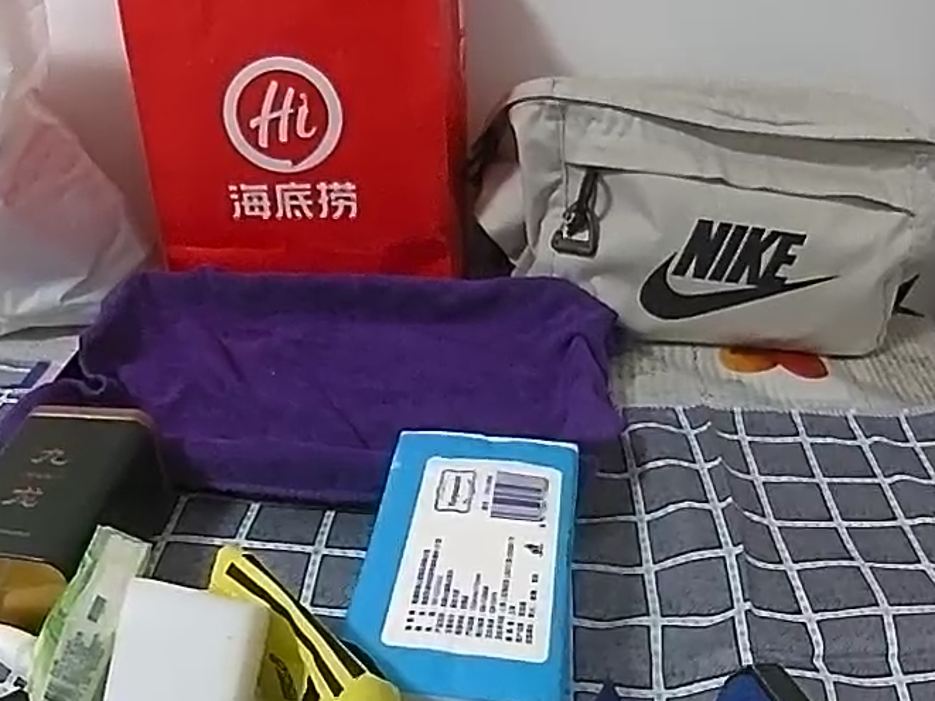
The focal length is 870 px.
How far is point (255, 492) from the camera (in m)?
0.478
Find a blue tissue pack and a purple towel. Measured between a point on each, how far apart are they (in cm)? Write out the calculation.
Blue tissue pack: at (477, 570), depth ≈ 35.2 cm
Purple towel: at (350, 372), depth ≈ 58.4 cm
Difference across the image ≈ 10.6 cm
Depth difference = 58.4 − 35.2 = 23.2 cm
Straight-line distance = √(difference across the image² + depth difference²) = √(10.6² + 23.2²) = 25.5 cm
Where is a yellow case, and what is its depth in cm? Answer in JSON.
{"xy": [314, 669], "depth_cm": 30.0}
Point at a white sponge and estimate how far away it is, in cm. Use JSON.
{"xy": [176, 696], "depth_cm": 29.4}
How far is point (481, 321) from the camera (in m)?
0.607
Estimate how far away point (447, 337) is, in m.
0.606
